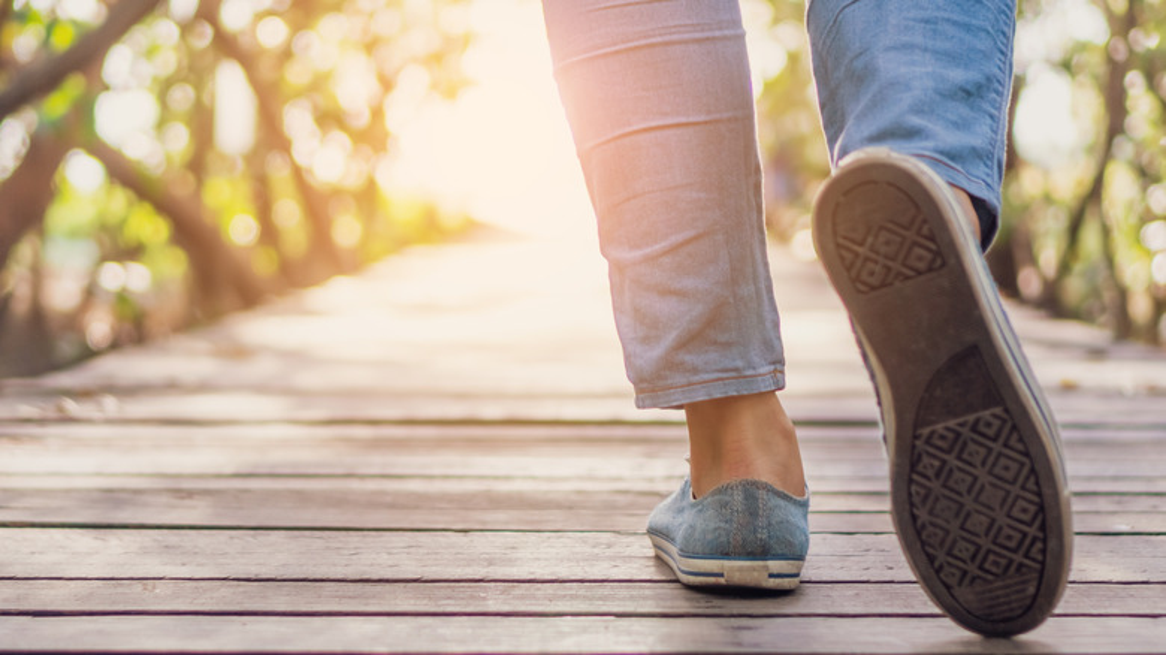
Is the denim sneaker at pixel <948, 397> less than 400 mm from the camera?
no
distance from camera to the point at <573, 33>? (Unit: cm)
89.8
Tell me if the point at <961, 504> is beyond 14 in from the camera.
yes
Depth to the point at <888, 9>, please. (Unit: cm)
84.2
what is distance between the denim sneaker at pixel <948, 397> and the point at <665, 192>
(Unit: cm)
19.9
